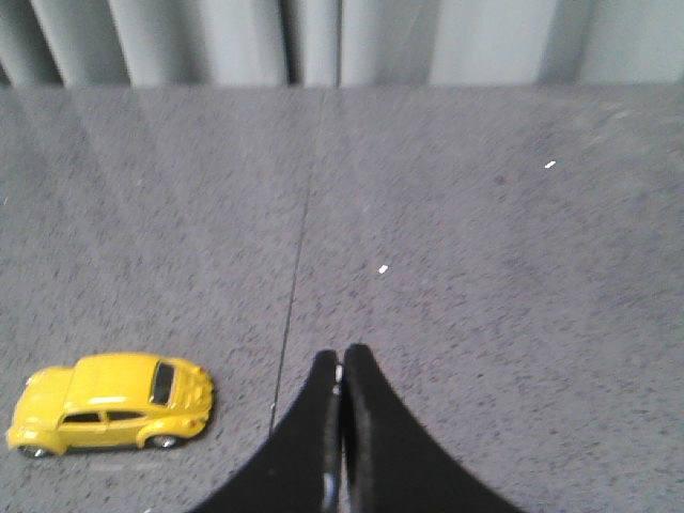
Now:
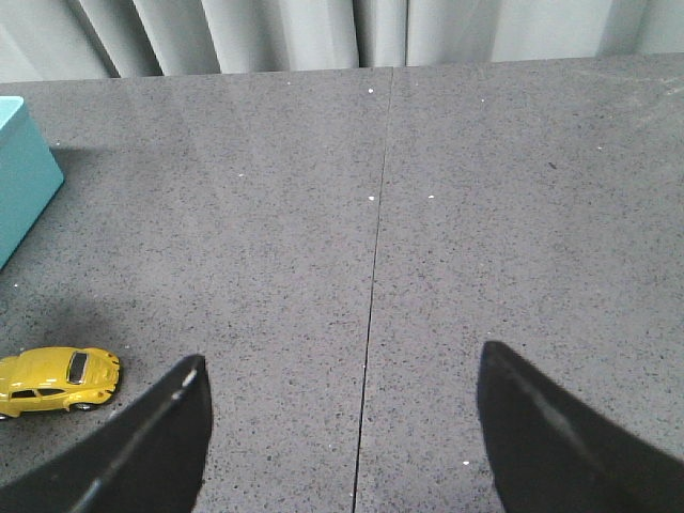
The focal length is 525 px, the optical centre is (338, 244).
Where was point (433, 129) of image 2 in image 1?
[368, 143]
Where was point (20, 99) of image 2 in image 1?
out of view
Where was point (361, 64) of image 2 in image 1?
[292, 82]
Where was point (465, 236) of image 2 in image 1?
[405, 251]
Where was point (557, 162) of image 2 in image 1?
[505, 177]
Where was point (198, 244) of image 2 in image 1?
[69, 256]
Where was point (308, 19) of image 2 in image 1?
[232, 24]
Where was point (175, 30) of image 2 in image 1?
[81, 33]
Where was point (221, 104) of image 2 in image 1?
[127, 111]
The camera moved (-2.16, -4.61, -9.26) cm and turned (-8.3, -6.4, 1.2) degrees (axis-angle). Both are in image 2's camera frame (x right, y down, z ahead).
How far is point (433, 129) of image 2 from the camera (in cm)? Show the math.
Same point in image 1: (368, 143)
Lens distortion: small
Without the rotation = (368, 143) rotated by (8.3, 6.4, -1.2) degrees = (427, 58)
Disparity in y = 58 - 129 = -71 px
Pixels from centre = 58 - 244 = -186 px
Depth = (focal length * move down - pixels from centre * move ahead) / disparity = (525 * (-4.61) - (-186) * (-9.26)) / (-71) = (-2420.25 - 1722.36) / (-71) = -4142.61 / (-71) = 58.3 cm
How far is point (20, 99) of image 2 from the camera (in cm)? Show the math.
Same point in image 1: out of view, so can't triangulate
Estimated depth: about 52.0 cm
